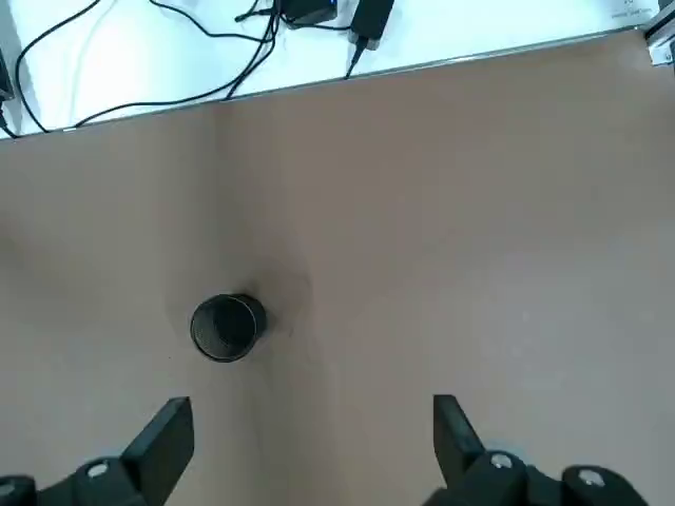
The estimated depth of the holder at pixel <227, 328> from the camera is 61.0 cm.
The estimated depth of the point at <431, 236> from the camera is 64.2 cm.
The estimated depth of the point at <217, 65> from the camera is 65.8 cm.
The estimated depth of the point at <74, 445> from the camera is 62.5 cm.
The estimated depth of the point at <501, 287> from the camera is 63.9 cm.
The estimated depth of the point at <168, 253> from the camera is 64.0 cm.
